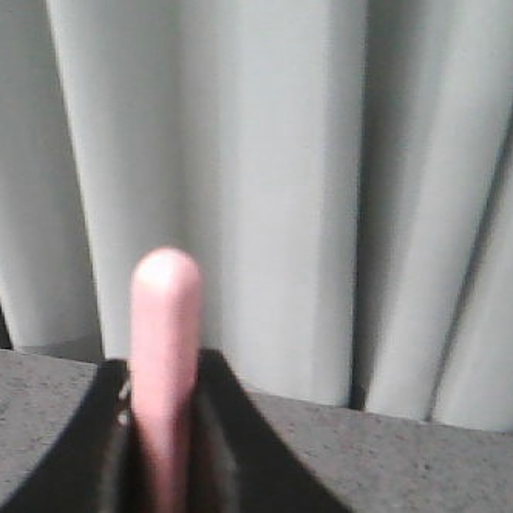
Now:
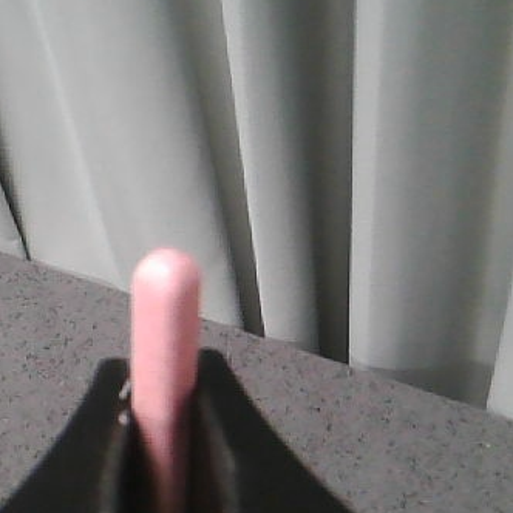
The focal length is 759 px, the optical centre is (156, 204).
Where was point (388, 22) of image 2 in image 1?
out of view
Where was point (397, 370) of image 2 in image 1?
[41, 342]
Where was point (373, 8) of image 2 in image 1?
out of view
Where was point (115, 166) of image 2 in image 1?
out of view
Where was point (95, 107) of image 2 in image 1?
out of view
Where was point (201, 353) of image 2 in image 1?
on the gripper
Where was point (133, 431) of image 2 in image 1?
on the gripper
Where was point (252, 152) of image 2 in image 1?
out of view
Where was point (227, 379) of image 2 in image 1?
on the gripper
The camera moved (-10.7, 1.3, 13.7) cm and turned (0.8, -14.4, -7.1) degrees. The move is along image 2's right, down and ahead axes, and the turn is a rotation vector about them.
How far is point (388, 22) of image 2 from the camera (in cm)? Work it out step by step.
Match in image 1: out of view, so can't triangulate
Depth ≈ 36.4 cm
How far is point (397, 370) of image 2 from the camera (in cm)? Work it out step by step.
Match in image 1: (41, 342)
Lens distortion: small
Corrected for the turn = (41, 342) rotated by (-0.8, 14.4, 7.1) degrees = (216, 348)
Parallax in x = 216 − 397 = -181 px
Pixels from centre = 216 − 156 = 60 px
Depth = (focal length × move right − pixels from centre × move ahead) ÷ parallax = (759 × (-10.7) − 60 × 13.7) ÷ (-181) = (-8121.3 − 822) ÷ (-181) = -8943.3 ÷ (-181) = 49.4 cm
